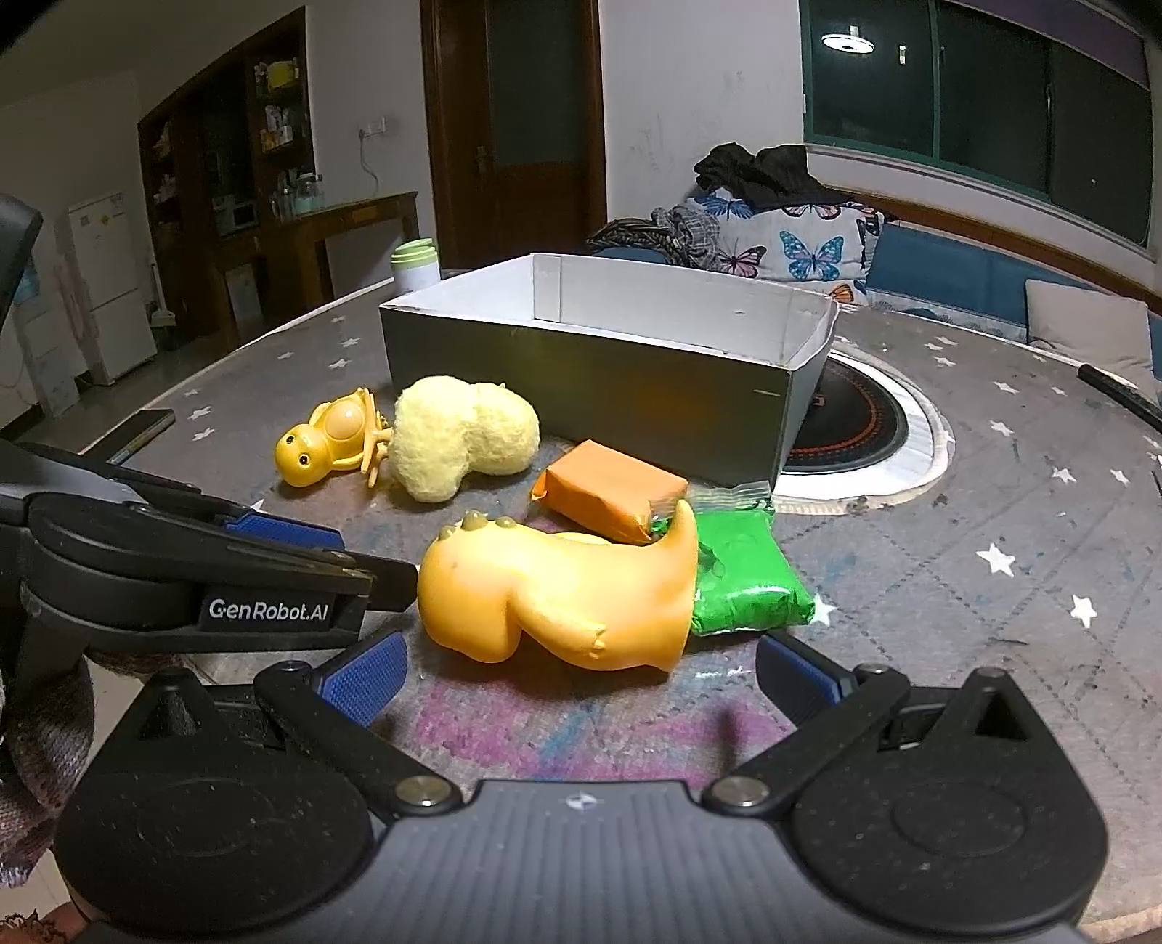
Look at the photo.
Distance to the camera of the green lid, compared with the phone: farther.
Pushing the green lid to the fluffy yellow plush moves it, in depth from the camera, closer
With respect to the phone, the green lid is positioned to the right in the frame.
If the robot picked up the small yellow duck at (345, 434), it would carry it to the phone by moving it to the left in the frame.
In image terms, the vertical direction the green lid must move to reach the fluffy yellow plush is down.
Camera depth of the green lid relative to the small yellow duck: farther.
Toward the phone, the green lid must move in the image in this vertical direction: down.
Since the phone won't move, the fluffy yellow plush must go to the left in the image to meet it.
